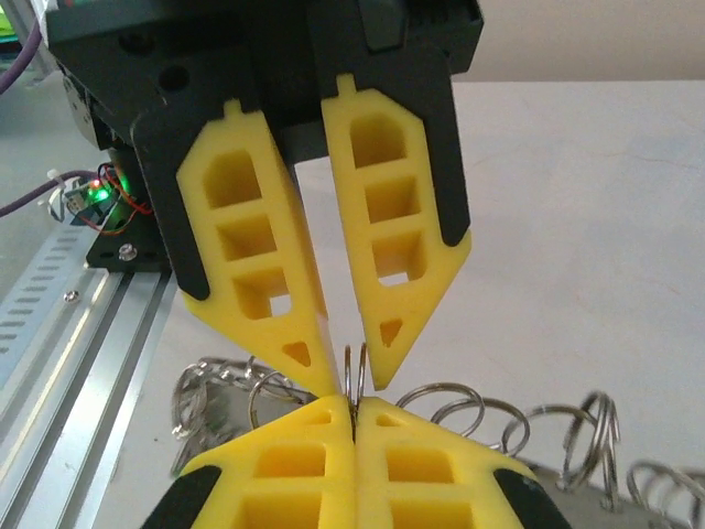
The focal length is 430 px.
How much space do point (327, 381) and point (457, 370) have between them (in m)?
0.204

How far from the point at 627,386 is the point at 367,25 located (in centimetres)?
27.9

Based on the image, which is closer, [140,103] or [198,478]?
[198,478]

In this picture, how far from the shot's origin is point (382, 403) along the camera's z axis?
85 millimetres

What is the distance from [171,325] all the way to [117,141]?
0.152m

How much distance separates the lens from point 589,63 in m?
0.622

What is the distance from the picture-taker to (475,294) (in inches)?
12.66

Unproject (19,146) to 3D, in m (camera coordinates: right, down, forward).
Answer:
(-0.364, -0.130, 0.471)

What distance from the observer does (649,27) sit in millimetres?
591

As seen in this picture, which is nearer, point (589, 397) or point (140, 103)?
point (140, 103)

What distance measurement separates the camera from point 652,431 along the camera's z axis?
0.247 metres

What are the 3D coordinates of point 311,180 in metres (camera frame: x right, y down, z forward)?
(-0.038, -0.082, 0.422)

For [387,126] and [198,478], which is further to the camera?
[387,126]

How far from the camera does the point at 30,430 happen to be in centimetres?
25.2

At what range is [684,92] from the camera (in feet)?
1.809

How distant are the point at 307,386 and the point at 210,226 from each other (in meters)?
0.039

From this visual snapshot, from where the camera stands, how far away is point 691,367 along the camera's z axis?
10.84 inches
